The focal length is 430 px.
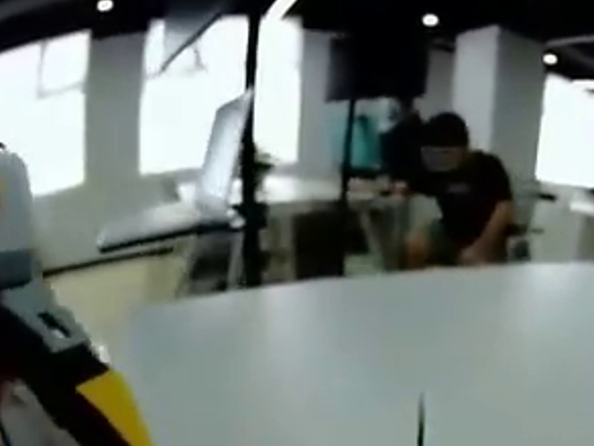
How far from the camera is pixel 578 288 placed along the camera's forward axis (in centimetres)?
75.1

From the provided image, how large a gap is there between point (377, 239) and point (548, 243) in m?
1.348

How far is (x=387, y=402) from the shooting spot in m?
0.384

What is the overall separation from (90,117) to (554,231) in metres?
4.090

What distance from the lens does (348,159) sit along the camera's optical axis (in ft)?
6.307

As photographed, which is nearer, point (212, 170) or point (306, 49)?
point (212, 170)

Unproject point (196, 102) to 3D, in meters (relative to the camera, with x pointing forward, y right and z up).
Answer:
(3.936, -0.981, 1.170)

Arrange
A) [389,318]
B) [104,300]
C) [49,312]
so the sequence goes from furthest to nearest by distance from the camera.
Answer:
[104,300]
[389,318]
[49,312]

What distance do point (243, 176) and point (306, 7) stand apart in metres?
3.627

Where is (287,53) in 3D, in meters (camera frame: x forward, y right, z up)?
(4.041, -0.172, 1.675)

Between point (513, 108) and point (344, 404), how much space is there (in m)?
3.774

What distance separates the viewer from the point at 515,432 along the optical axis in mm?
317

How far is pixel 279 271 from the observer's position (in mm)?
2743

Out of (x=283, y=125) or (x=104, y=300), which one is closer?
(x=104, y=300)

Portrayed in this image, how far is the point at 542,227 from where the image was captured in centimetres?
273.5

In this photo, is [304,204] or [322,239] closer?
[304,204]

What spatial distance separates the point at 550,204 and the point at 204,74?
3.184 metres

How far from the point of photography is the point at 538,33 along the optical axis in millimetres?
3392

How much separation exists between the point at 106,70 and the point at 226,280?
276.6 cm

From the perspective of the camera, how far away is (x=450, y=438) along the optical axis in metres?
0.320

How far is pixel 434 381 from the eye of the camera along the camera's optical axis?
420 mm

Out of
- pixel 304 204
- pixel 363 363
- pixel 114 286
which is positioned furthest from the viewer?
pixel 114 286

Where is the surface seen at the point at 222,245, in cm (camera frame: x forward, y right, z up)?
(242.8, -42.0, -11.1)
